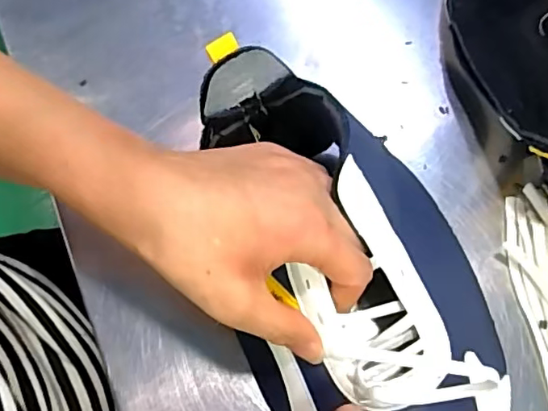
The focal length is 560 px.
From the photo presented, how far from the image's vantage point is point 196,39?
413 millimetres

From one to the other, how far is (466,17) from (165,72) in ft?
0.703

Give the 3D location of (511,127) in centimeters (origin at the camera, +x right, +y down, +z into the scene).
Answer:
(14.1, -4.6, 33.3)

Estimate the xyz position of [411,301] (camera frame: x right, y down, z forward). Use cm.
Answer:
(6.9, 4.9, 28.0)

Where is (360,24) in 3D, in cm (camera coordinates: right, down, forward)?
(6.2, -13.0, 41.3)

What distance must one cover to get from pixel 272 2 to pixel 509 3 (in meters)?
0.168

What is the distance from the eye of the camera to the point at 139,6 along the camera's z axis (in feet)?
1.393

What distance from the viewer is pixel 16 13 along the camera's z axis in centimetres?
42.5

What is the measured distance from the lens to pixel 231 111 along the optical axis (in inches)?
12.29

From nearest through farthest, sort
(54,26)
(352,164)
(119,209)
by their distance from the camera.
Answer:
(119,209)
(352,164)
(54,26)

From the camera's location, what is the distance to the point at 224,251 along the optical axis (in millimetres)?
237

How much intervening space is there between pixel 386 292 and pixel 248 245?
85mm

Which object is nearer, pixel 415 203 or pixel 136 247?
pixel 136 247

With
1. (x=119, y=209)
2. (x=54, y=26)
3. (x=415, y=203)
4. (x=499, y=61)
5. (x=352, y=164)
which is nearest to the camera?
(x=119, y=209)

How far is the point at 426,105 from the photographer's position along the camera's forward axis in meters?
0.387

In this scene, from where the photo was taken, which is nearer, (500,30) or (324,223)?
(324,223)

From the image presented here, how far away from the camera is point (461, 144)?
1.260ft

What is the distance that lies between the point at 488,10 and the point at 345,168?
8.17 inches

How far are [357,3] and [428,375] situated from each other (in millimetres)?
277

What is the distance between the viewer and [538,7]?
0.393m

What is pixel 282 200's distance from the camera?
0.246 metres

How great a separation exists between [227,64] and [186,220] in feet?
0.320

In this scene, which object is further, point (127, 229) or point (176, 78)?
point (176, 78)
